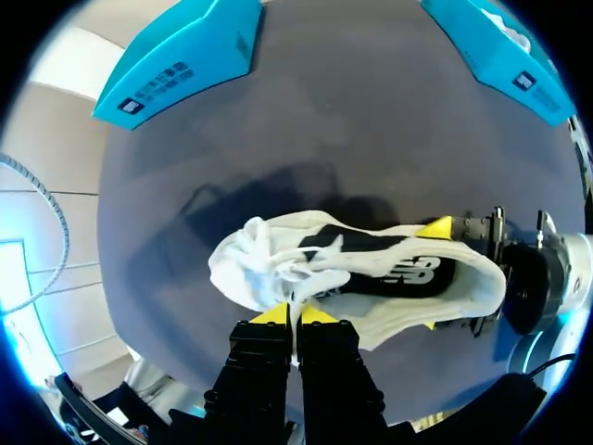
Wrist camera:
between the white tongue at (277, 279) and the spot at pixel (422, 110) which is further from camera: The more distant is the spot at pixel (422, 110).
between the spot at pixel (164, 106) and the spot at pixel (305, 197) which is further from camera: The more distant is the spot at pixel (164, 106).
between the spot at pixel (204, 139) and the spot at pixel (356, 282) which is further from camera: The more distant is the spot at pixel (204, 139).
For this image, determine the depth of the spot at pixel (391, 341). That's 21 cm.
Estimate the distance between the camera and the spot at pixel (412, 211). Looks like 20 cm.
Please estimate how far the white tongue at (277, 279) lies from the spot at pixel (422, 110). About 27 cm, straight-line.
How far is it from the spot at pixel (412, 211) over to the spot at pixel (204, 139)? I get 31 cm.
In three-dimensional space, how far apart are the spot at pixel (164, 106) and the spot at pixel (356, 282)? Looks like 46 cm.
